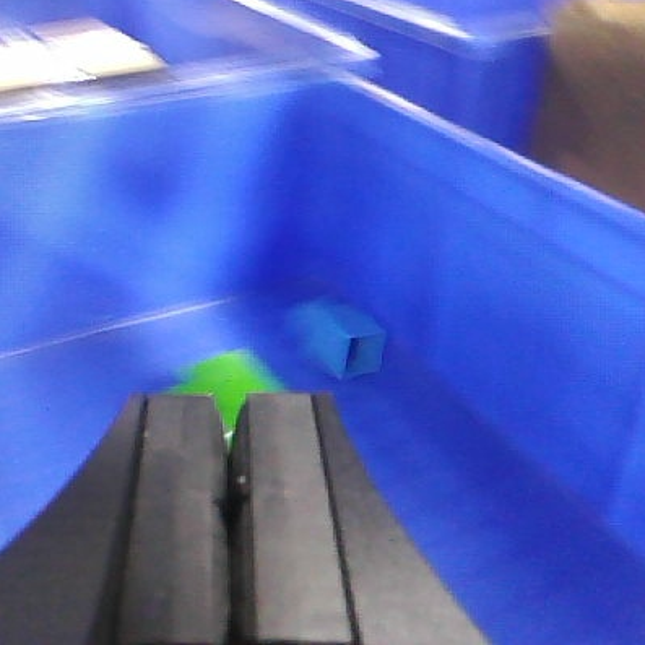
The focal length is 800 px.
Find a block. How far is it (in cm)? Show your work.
Position in the image: (338, 337)
Endpoints: (318, 370), (350, 307)
Size in the image = √((350 − 318)² + (370 − 307)²) = 71 px
True size ≈ 4.8 cm
Distance from the camera = focal length × true size / size in the image = 800 × 4.8 / 71 = 54.1 cm
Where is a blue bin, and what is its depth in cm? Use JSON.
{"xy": [493, 273], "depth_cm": 44.4}
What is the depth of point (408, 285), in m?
0.515
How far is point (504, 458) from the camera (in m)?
0.444
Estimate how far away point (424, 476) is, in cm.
43.6
